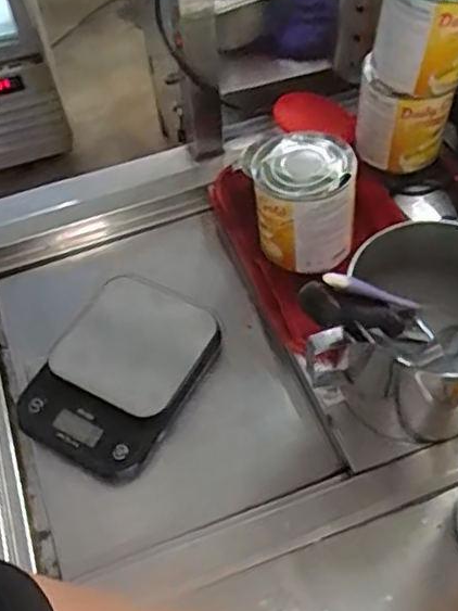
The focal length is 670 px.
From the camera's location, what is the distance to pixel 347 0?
798 millimetres

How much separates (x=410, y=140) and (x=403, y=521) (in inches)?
16.01

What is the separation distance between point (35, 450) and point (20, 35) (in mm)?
1431

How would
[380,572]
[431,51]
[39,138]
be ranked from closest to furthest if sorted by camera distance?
1. [380,572]
2. [431,51]
3. [39,138]

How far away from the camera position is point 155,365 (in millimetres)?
654

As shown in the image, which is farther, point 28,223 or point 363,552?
point 28,223

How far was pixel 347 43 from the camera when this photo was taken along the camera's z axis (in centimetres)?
86.0

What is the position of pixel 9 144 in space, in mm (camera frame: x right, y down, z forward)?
(-644, -470, 1944)

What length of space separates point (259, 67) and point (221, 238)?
297mm

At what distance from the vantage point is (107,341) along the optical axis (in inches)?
26.32

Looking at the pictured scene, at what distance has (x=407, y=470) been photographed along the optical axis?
0.586 meters

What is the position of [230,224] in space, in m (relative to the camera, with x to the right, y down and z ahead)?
(0.002, -0.094, 0.778)

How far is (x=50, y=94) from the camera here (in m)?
1.862

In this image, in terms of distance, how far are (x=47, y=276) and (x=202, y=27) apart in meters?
0.337

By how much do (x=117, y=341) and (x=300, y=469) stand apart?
0.706 feet

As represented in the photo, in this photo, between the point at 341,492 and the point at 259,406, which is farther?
the point at 259,406

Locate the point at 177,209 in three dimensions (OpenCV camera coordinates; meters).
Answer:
(-0.063, -0.116, 0.813)

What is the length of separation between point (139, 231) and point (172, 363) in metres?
0.220

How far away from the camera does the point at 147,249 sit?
0.806 meters

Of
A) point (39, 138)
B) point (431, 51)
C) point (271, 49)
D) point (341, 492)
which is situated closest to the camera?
point (341, 492)

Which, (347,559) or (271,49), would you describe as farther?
(271,49)

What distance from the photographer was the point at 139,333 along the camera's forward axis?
0.671m

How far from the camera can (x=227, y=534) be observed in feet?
1.869
